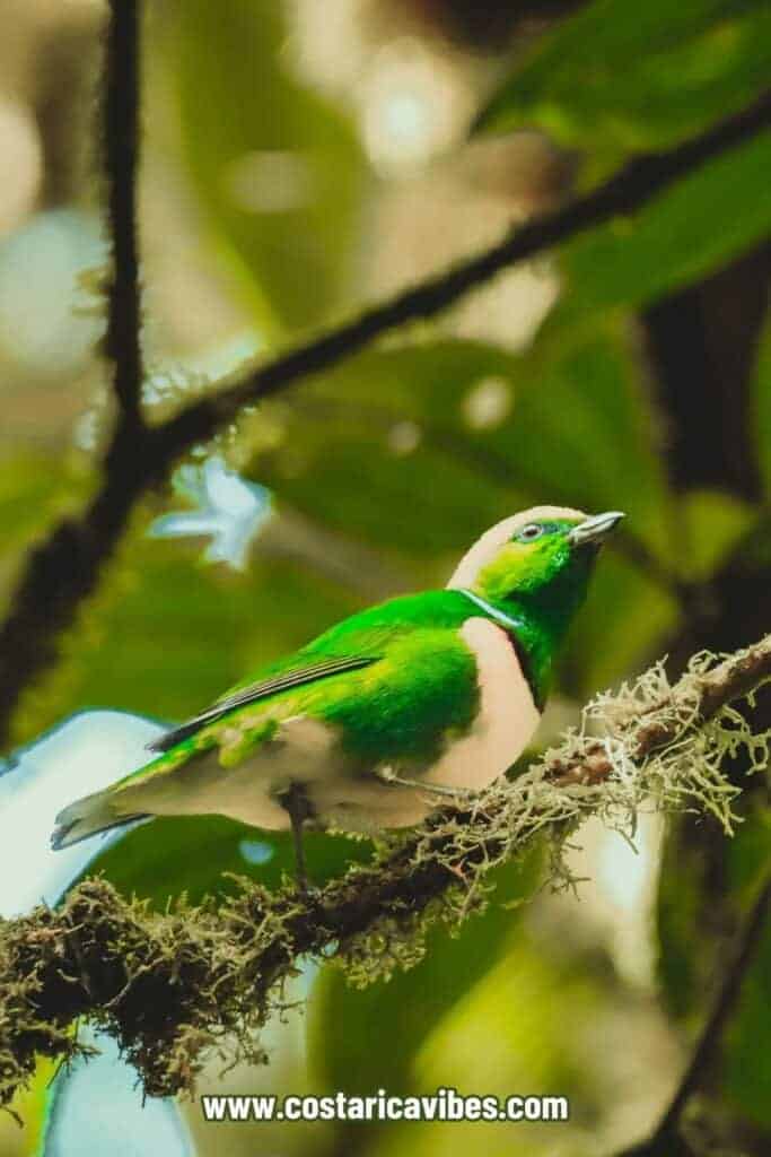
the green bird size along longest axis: 12.5 centimetres
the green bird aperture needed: 3.8 centimetres
